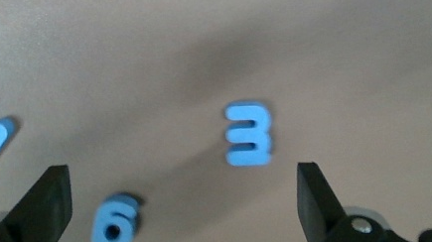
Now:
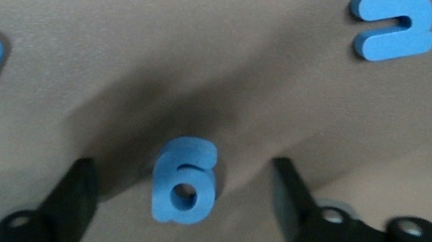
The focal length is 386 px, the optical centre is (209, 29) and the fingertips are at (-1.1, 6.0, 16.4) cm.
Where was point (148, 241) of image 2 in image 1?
out of view
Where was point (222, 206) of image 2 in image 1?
out of view
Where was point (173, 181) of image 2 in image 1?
[107, 222]
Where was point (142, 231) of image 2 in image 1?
out of view
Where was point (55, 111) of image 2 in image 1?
[39, 169]
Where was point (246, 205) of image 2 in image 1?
out of view
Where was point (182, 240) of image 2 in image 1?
out of view
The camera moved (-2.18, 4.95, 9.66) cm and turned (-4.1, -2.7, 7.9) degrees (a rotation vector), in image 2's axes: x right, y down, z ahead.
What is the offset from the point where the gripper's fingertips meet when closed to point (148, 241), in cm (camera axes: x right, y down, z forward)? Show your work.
In image 1: out of view, so can't triangulate
Estimated depth ≈ 15.7 cm
Right of the camera = (x - centre x) · depth / focal length = (148 - 209) · 15.7 / 386 = -2.5 cm
Down from the camera = (y - centre y) · depth / focal length = (241 - 29) · 15.7 / 386 = 8.6 cm
Offset = (right, down, depth) - fingertips = (-2.5, 8.6, 15.7) - (-1.1, 6.0, 16.4) = (-1.4, 2.6, -0.7) cm
If I closed now, would that point be between the fingertips? no
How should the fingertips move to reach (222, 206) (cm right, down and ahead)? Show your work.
In image 1: out of view, so can't triangulate
Estimated depth ≈ 15.3 cm
Right of the camera = (x - centre x) · depth / focal length = (222 - 209) · 15.3 / 386 = 0.5 cm
Down from the camera = (y - centre y) · depth / focal length = (206 - 29) · 15.3 / 386 = 7.0 cm
Offset = (right, down, depth) - fingertips = (0.5, 7.0, 15.3) - (-1.1, 6.0, 16.4) = (1.6, 1.0, -1.1) cm
If I closed now, would that point be between the fingertips? maybe
